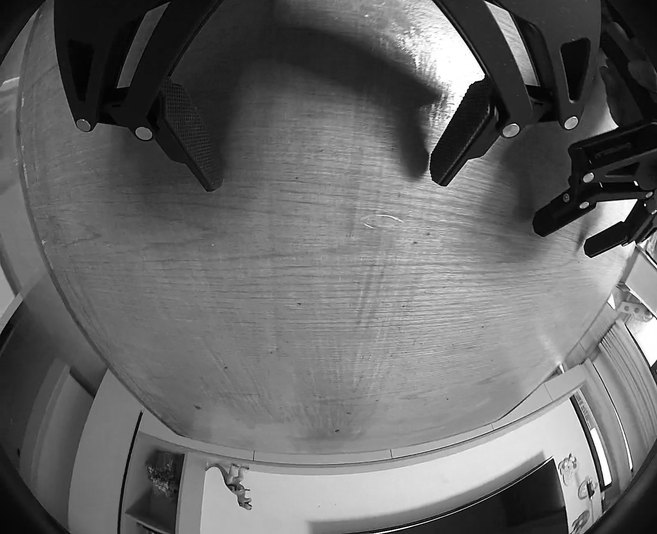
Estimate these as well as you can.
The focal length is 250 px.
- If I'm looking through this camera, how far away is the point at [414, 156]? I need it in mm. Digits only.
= 108
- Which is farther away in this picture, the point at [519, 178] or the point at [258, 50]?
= point at [519, 178]
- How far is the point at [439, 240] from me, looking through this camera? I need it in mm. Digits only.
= 134
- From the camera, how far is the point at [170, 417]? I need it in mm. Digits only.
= 303
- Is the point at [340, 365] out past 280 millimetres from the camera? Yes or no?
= No
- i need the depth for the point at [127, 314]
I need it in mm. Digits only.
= 162
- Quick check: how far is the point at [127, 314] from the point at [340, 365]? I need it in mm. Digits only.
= 190
